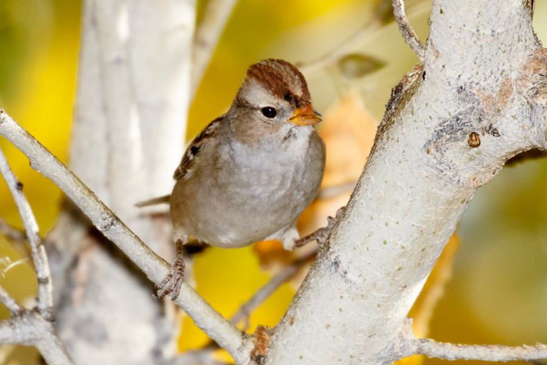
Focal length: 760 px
A grasp on the sparrow near (248, 168) requires a jaw opening of about 6.8 centimetres.
From the lens, the sparrow near (248, 168) is about 32.3 centimetres away.
